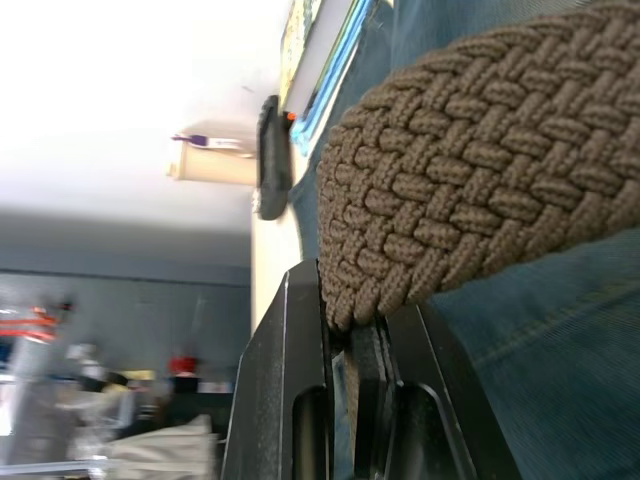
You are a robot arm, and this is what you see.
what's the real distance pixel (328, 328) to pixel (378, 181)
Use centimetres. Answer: 2.7 centimetres
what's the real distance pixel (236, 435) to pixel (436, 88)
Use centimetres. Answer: 6.1 centimetres
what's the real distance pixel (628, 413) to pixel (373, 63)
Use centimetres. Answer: 32.4 centimetres
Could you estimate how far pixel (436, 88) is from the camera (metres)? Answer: 0.062 metres
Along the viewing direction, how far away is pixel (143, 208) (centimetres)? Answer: 91.3 centimetres
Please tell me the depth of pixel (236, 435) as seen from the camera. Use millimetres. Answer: 56 millimetres
